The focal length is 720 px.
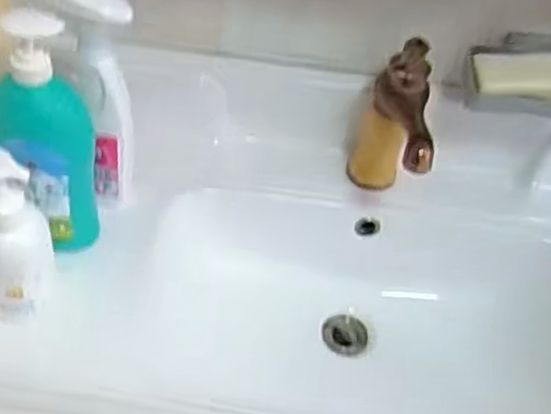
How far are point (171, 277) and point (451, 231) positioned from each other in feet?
1.15

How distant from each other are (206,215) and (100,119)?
0.22 meters

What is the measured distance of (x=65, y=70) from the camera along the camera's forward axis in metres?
0.72

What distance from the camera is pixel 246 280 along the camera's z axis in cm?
93.9

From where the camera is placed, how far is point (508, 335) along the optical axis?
866 millimetres

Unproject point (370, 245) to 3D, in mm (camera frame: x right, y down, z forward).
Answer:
(119, 51, 939)

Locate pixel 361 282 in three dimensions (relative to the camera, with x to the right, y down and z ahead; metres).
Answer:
(0.109, 0.099, 0.944)

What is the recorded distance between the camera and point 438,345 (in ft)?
2.96

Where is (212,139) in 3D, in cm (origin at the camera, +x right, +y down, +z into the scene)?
(-8.2, -8.3, 92.9)

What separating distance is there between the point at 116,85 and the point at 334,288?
1.293 ft

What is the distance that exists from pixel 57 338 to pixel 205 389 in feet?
0.69

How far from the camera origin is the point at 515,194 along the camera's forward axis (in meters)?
0.97

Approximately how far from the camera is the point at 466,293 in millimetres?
898

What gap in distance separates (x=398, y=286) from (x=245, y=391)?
0.24 metres

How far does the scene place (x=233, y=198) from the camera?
36.05 inches

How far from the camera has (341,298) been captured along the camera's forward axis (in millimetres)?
952

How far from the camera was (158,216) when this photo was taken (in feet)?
2.90

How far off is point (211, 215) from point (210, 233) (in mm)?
24

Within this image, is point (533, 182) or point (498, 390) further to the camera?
point (533, 182)
